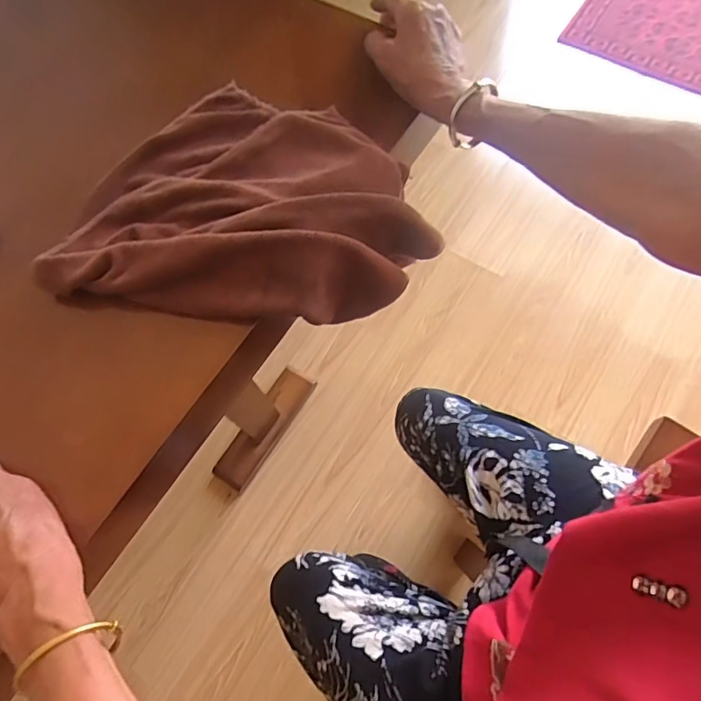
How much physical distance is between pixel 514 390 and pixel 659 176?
841 millimetres

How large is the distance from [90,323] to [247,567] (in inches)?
28.78

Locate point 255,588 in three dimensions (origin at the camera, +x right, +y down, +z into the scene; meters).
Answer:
(-0.186, 0.463, 0.982)

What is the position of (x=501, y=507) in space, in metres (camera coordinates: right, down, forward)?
(0.160, 0.167, 0.536)

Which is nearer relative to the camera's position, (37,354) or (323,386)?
(37,354)

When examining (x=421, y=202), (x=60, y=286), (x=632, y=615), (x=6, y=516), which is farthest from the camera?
(x=421, y=202)

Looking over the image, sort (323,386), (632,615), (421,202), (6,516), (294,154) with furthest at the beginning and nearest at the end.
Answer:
(421,202), (323,386), (294,154), (6,516), (632,615)

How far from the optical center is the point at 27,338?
0.423 m

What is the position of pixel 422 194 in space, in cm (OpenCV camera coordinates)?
(18.5, -40.2, 129.6)

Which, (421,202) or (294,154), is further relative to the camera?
(421,202)

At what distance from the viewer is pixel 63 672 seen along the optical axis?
265 millimetres

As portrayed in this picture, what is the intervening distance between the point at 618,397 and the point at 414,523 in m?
0.519

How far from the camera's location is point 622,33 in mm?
1437

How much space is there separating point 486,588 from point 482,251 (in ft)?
2.898

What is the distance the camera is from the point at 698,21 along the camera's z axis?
137.5 centimetres

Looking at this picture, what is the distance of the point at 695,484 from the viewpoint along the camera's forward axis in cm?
30.1

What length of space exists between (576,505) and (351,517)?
588mm

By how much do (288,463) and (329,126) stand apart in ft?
2.442

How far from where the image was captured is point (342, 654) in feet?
1.657

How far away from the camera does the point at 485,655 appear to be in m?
0.373

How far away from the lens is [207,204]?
412 mm

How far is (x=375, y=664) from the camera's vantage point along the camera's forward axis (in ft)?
1.600

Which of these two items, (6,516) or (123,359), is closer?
(6,516)
